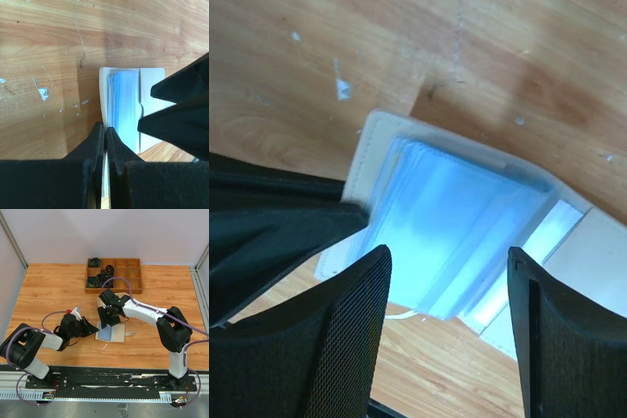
[request] Is 40 millimeters more than the distance from the fingertips to the credit cards seen at column 455, row 226? Reply YES or NO.
[reply] YES
